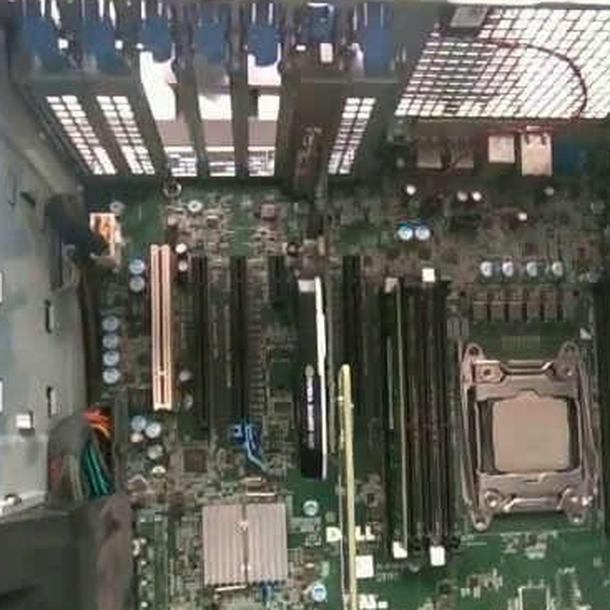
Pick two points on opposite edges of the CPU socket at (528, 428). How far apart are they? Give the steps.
Physical span ≈ 8.2 cm
Edges: (525, 362), (532, 511)
Span in pixels = √((532 - 525)² + (511 - 362)²) = 149 px
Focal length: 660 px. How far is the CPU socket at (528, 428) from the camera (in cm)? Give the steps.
Distance from the camera = focal length × physical span / span in pixels = 660 × 8.2 / 149 = 36.3 cm
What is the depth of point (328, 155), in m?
0.320
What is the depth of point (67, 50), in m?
0.243
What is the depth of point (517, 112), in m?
0.330
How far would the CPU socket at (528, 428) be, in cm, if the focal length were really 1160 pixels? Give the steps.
Distance from the camera = focal length × physical span / span in pixels = 1160 × 8.2 / 149 = 63.8 cm
